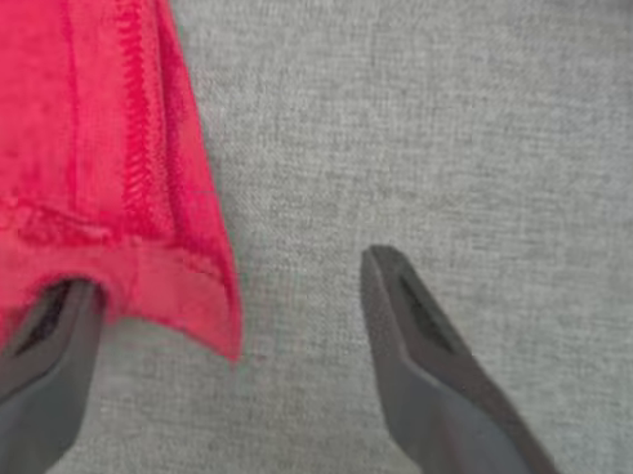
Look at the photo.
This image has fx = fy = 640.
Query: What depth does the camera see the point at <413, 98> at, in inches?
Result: 5.2 inches
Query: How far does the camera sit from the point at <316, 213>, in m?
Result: 0.135 metres
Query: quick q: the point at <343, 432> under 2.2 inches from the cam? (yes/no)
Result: no
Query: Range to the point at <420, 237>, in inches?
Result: 5.3 inches
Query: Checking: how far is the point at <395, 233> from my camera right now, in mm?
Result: 135 millimetres
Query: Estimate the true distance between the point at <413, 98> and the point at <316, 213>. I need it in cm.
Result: 3.1 centimetres
